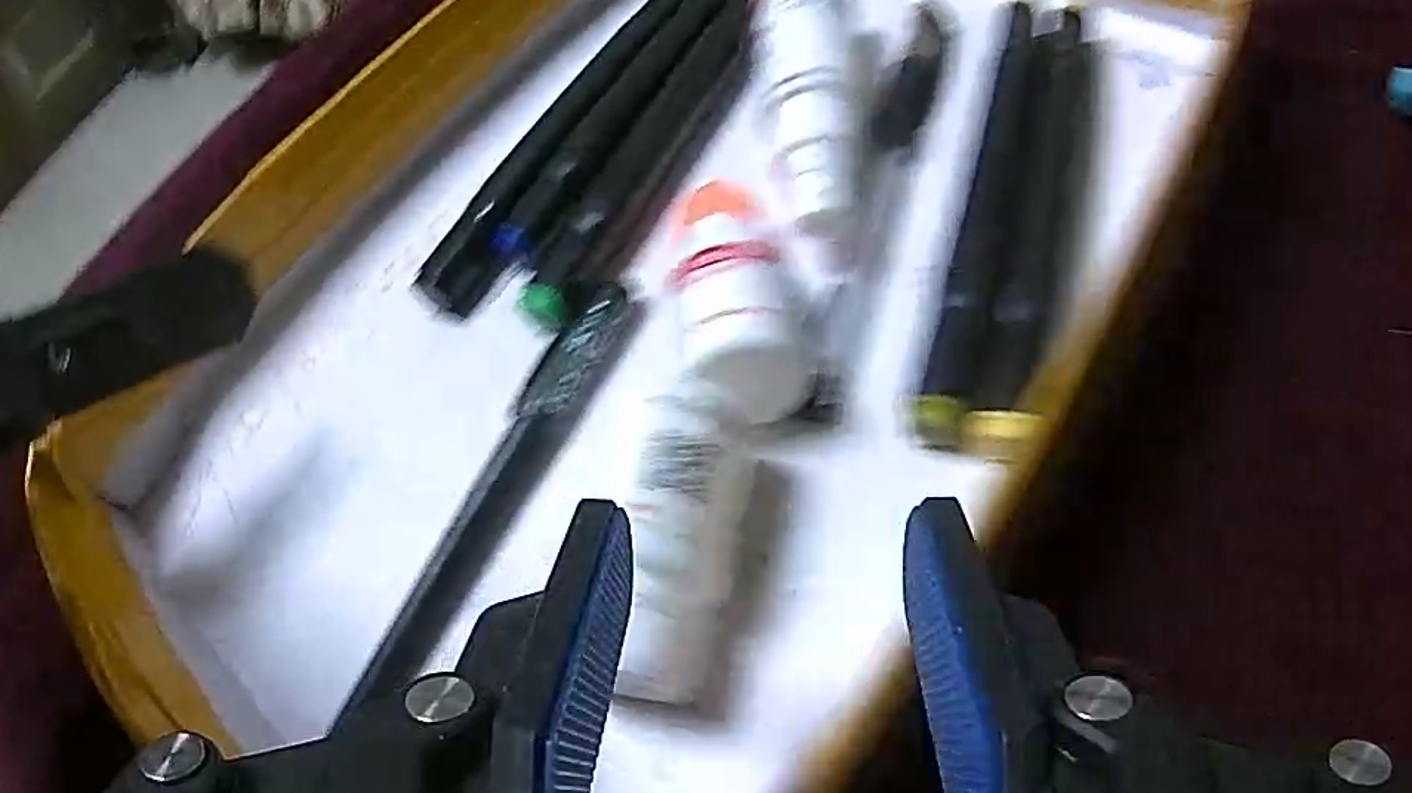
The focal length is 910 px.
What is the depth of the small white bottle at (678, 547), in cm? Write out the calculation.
Real size ≈ 6.0 cm
Opposite edges: (649, 701), (709, 387)
Size in the image = √((709 - 649)² + (701 - 387)²) = 320 px
Distance = focal length · real size / size in the image = 910 · 6.0 / 320 = 17.1 cm
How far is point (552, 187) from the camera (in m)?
0.241
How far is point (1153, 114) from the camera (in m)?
0.220
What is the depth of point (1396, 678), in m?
0.127
